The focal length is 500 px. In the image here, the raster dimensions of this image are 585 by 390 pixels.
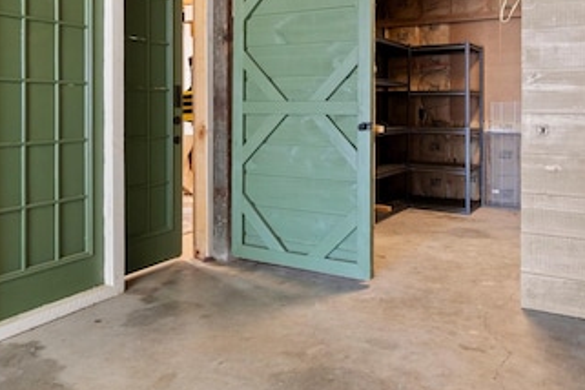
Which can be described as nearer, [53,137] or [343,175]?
[53,137]

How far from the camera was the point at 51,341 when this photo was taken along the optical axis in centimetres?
256

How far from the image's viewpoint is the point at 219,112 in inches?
144

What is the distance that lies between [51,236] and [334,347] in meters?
1.61

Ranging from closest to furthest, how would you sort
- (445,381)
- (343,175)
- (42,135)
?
(445,381)
(42,135)
(343,175)

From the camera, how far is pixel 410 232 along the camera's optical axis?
466cm

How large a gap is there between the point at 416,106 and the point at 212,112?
10.5 ft

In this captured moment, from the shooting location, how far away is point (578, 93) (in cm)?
245

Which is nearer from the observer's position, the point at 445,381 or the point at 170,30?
the point at 445,381

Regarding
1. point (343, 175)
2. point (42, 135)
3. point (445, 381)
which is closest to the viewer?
point (445, 381)

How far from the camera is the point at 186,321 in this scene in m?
2.74

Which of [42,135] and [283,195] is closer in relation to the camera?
[42,135]

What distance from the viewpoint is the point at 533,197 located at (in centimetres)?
266

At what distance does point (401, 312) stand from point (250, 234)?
1.33m

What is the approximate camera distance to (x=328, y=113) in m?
3.20

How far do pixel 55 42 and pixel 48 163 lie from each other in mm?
636

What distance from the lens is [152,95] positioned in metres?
3.41

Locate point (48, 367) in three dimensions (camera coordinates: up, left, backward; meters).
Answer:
(-0.71, 1.02, -2.32)

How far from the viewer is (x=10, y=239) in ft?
8.61

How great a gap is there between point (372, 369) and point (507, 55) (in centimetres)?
466

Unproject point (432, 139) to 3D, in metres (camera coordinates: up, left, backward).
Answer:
(0.71, -1.75, -6.01)

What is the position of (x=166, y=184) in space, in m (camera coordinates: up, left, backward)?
(0.09, 0.87, -3.61)

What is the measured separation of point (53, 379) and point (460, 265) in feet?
8.53
